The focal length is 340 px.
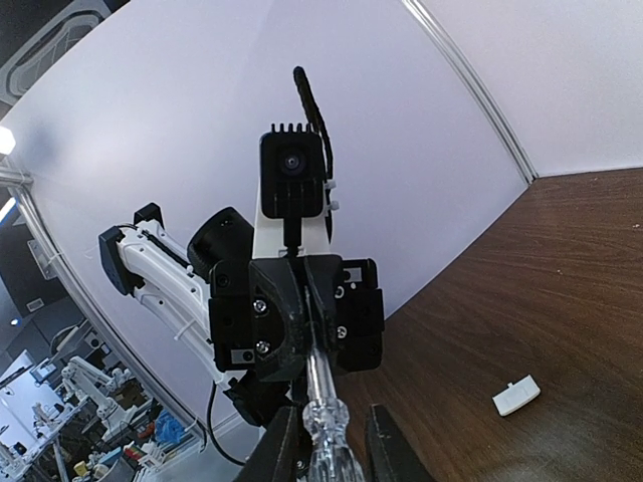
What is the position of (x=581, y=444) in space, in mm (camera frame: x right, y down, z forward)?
(221, 178, 200)

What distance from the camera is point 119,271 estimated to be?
15.29 inches

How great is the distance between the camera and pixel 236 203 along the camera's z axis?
65.9 centimetres

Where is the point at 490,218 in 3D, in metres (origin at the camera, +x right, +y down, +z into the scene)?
(0.405, -0.050, 0.772)

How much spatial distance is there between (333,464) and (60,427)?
405.5 cm

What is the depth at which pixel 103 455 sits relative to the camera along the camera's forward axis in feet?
4.205

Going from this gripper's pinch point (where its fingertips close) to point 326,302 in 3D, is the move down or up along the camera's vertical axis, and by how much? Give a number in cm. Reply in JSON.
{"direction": "up", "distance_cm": 3.1}

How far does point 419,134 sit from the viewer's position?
2.379 ft

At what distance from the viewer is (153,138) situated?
0.616m

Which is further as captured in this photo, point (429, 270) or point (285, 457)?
point (429, 270)

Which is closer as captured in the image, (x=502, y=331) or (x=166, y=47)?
(x=502, y=331)

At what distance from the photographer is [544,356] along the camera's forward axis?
1.040 ft

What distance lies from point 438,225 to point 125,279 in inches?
24.81

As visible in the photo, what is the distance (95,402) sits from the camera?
3.301 feet

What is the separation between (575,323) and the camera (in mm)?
318

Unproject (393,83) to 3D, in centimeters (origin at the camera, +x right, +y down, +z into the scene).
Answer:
(15.2, -35.0, 70.8)

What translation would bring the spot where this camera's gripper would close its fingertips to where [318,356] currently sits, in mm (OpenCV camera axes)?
(-4, -15, 17)

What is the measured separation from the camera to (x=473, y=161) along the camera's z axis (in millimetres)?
756

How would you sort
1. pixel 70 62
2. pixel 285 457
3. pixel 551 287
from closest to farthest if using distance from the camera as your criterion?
1. pixel 285 457
2. pixel 551 287
3. pixel 70 62

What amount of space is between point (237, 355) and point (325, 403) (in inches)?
4.59

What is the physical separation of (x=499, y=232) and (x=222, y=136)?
0.597 m

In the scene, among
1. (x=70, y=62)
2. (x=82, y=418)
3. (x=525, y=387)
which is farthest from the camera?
(x=82, y=418)

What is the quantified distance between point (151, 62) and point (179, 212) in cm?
33.9

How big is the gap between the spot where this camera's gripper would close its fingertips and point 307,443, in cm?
38.1

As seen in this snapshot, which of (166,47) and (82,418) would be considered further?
(82,418)

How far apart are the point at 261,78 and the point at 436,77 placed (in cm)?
41.0

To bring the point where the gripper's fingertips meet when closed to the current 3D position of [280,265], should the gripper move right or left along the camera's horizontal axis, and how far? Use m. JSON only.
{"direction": "left", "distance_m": 0.023}
